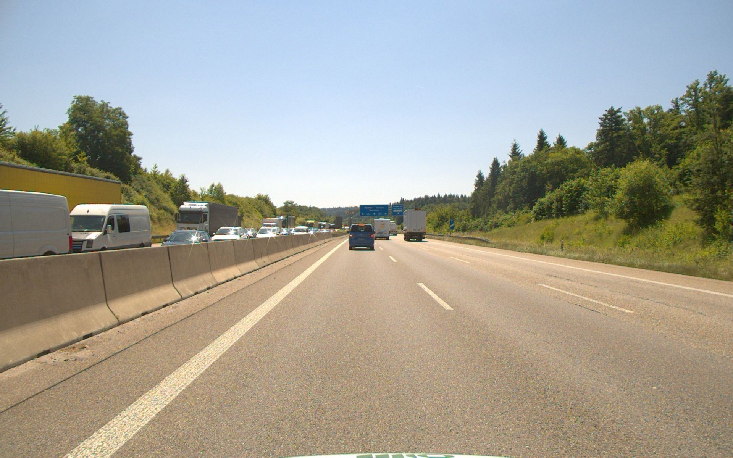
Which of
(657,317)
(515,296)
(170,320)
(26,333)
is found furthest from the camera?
(515,296)

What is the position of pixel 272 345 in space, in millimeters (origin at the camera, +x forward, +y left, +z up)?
(8006, 1293, -1484)

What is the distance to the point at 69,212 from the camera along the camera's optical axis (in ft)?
65.5

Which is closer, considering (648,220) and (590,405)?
(590,405)

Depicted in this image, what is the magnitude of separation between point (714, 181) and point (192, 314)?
28.2 meters

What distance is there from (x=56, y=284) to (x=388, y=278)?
38.8 feet

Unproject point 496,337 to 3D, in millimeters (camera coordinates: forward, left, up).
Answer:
(8815, -1765, -1529)

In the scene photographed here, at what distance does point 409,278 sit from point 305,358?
39.4 feet

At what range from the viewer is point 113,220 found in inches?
1180

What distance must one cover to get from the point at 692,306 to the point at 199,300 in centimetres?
1029

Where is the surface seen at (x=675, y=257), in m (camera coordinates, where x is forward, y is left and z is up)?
(29.60, -14.56, -1.46)

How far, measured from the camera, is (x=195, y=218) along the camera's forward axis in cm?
6041

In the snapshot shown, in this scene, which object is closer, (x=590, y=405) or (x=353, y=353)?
(x=590, y=405)

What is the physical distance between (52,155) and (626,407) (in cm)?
7438

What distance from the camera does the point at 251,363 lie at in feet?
22.7

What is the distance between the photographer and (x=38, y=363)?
23.0 feet

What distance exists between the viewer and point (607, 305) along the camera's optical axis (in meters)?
12.7

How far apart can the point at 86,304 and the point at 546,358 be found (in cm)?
648

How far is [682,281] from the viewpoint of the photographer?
18.7 metres

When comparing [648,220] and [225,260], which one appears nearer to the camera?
[225,260]

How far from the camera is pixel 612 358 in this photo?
7394 millimetres

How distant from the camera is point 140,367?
6.69 metres

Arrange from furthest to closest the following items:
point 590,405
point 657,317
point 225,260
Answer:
1. point 225,260
2. point 657,317
3. point 590,405
